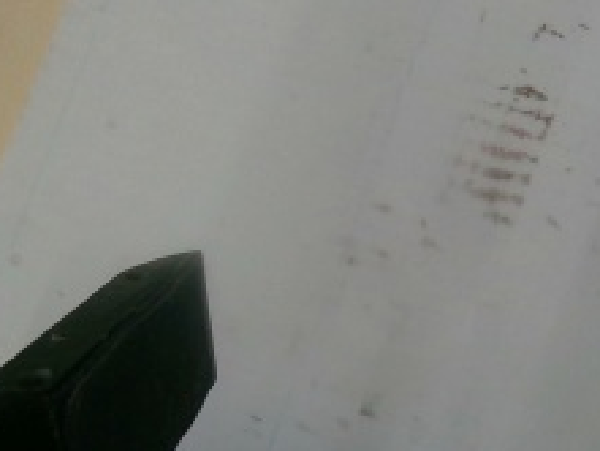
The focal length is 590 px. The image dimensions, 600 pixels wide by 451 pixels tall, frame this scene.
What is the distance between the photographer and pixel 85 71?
0.348 m

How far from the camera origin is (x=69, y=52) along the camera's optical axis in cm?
35.2

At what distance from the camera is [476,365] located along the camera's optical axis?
27.2 cm

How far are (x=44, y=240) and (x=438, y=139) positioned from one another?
0.216 meters

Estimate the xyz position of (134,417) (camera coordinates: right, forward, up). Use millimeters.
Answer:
(-20, 78, -24)

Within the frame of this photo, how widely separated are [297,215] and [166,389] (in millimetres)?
222

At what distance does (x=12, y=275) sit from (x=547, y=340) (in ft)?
0.921

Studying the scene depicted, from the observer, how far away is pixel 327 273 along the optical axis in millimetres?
298

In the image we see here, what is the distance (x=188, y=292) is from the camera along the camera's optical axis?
0.092m

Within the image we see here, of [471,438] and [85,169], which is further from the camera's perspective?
[85,169]

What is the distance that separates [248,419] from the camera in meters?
0.299

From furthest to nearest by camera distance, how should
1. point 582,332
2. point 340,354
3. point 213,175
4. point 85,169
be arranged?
point 85,169 → point 213,175 → point 340,354 → point 582,332

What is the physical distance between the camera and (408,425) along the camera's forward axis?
27.8 cm

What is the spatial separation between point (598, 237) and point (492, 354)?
0.250 ft

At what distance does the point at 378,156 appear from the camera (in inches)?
11.70

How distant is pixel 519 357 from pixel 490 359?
14 mm

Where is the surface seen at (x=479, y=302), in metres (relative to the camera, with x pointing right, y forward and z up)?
(0.087, 0.275, -0.038)

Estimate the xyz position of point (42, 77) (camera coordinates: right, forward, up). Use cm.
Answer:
(-13.8, 35.5, 8.1)

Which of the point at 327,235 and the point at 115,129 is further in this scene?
the point at 115,129

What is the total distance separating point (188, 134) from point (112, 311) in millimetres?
254

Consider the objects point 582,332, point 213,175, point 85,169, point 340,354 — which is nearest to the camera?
point 582,332

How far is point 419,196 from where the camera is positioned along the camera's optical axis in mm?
289
